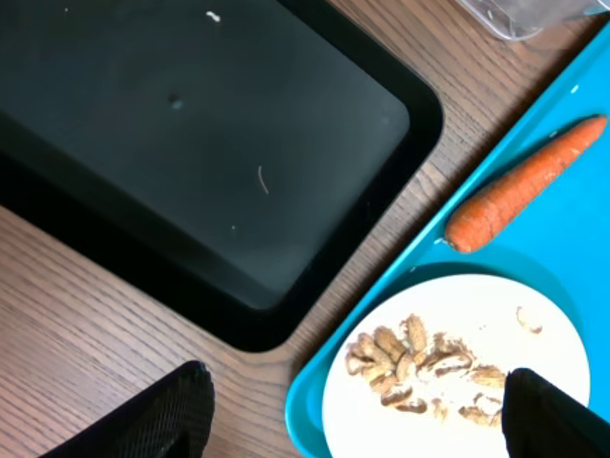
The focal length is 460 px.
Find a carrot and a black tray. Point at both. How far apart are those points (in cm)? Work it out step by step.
Carrot: at (488, 211), depth ≈ 27.8 cm
Black tray: at (172, 110), depth ≈ 27.1 cm
Difference in the image plane ≈ 19.9 cm
Depth difference = 27.8 - 27.1 = 0.7 cm
Total distance = √(difference in the image plane² + depth difference²) = √(19.9² + 0.7²) = 19.9 cm
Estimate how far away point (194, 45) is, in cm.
26.5
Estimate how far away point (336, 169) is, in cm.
28.8
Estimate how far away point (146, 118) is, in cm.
27.0
